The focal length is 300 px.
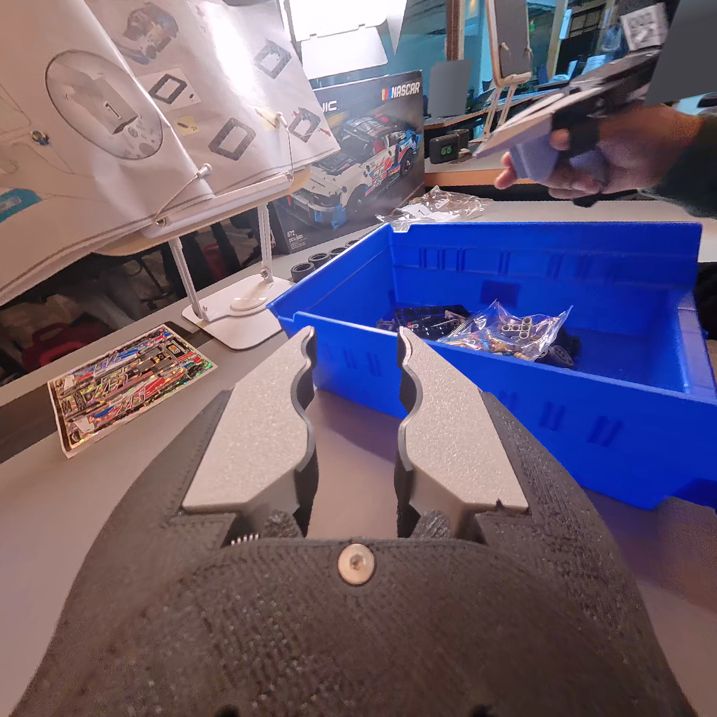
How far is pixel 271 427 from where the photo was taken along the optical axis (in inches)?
3.19

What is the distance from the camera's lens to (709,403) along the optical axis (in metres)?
0.119

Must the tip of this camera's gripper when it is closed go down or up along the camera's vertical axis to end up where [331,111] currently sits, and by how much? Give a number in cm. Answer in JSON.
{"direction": "up", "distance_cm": 45.6}

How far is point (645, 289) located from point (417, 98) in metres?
0.626

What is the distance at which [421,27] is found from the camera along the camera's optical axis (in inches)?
158.91

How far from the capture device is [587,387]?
142 millimetres

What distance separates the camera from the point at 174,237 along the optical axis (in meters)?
0.342

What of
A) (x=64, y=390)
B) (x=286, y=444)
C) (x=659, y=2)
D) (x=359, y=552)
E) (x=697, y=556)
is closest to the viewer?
(x=359, y=552)

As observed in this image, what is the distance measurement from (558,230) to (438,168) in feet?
2.168

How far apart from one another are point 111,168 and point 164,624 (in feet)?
1.246

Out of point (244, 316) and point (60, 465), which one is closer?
point (60, 465)

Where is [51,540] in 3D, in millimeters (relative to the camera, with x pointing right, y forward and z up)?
(-235, 231, -140)

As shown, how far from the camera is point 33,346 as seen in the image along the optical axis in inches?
61.94

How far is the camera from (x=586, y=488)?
0.196 meters

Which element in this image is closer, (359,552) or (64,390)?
(359,552)

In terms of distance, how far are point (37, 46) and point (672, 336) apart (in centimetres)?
55.7

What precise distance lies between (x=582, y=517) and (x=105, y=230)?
1.257 ft

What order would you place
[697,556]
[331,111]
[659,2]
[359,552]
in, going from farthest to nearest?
[331,111] > [659,2] > [697,556] > [359,552]

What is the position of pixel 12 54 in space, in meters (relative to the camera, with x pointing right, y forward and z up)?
(-0.278, 0.242, 0.244)

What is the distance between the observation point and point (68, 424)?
1.094 ft

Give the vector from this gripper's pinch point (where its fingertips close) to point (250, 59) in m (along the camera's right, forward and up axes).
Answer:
(-0.143, 0.247, 0.382)

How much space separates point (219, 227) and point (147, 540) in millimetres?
2259

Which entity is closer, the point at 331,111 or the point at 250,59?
the point at 250,59

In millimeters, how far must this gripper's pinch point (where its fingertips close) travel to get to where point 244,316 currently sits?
359

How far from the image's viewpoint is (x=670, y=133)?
26.3cm

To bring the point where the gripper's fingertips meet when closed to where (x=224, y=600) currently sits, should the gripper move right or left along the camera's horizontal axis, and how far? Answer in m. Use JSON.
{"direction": "left", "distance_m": 0.021}

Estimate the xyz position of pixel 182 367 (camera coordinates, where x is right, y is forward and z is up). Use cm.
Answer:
(-22.8, 38.9, -1.1)
